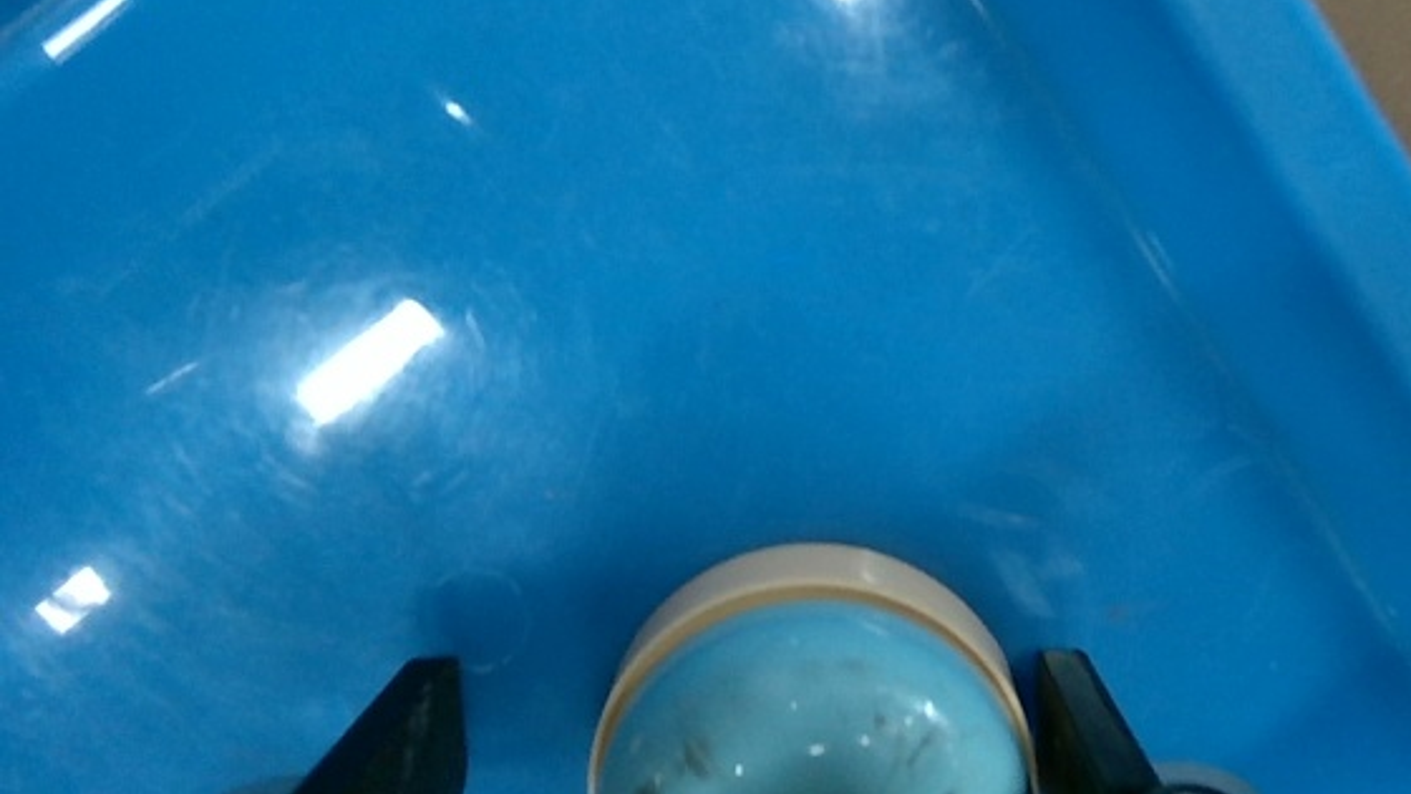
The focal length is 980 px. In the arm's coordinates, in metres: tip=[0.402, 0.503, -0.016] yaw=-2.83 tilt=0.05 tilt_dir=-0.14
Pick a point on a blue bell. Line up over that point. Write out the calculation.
Blue bell: pixel (812, 729)
Spot straight below the gripper: (747, 671)
Gap right in the image ≈ 0.013 m
Gap up in the image ≈ 0.012 m, ignoring height (the point only appears below the landing spot because of the viewpoint)
Image right, in the arm's axes = (cos(yaw), sin(yaw)) = (cos(-2.83), sin(-2.83)) = (-0.952, -0.307)
Image up, in the arm's axes = (-sin(yaw), cos(yaw)) = (0.307, -0.952)
Move = gap right · image right + gap up · image up = 0.013 · (-0.952, -0.307) + 0.012 · (0.307, -0.952) = (-0.009, -0.015) m
Goal = tip + move = (0.402, 0.503) + (-0.009, -0.015) = (0.393, 0.488) m
Length of the move = √((-0.009)² + (-0.015)²) = 0.017 m
Lined up to begin with (within 0.02 m)? 0.017 < 0.02, so yes
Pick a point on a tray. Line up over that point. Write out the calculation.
Tray: pixel (1311, 160)
Spot straight below the gripper: (747, 671)
Gap right in the image ≈ 0.072 m
Gap up in the image ≈ 0.082 m
Image right, in the arm's axes = (cos(yaw), sin(yaw)) = (cos(-2.83), sin(-2.83)) = (-0.952, -0.307)
Image up, in the arm's axes = (-sin(yaw), cos(yaw)) = (0.307, -0.952)
Move = gap right · image right + gap up · image up = 0.072 · (-0.952, -0.307) + 0.082 · (0.307, -0.952) = (-0.043, -0.100) m
Goal = tip + move = (0.402, 0.503) + (-0.043, -0.100) = (0.359, 0.403) m
Length of the move = √((-0.043)² + (-0.100)²) = 0.109 m
Lined up to begin with (within 0.02 m)? 0.109 ≥ 0.02, so no
